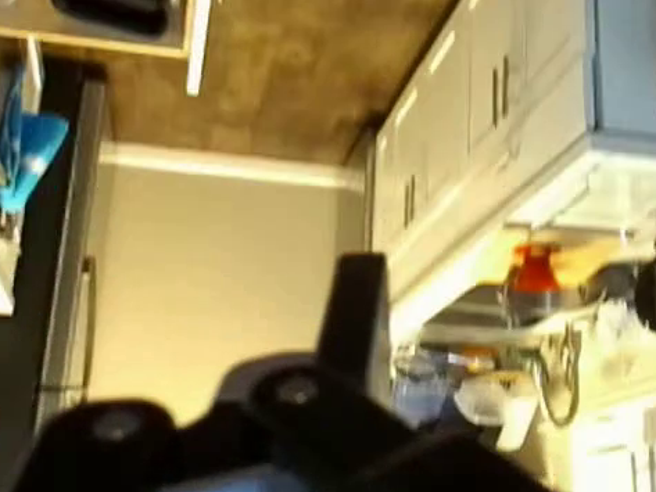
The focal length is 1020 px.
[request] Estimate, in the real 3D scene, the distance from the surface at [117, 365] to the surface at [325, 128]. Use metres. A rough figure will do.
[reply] It comes to 1.10 m.
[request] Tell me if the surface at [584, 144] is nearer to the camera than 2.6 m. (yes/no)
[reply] Yes.
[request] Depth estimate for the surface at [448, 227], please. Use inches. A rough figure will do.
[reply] Its depth is about 100 in.
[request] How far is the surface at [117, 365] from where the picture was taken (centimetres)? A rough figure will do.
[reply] 373 cm from the camera.
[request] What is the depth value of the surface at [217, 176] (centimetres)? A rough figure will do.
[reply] Around 401 cm.
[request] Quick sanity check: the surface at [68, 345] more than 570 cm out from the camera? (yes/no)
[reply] No.
